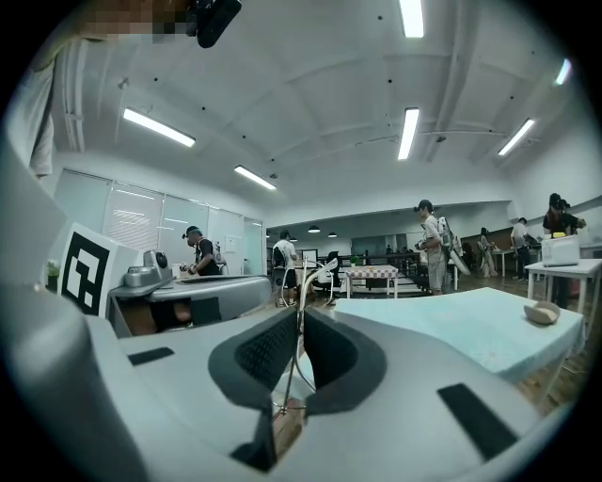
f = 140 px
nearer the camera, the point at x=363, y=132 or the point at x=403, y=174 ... The point at x=363, y=132
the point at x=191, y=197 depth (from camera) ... 8 feet
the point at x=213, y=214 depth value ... 10 feet
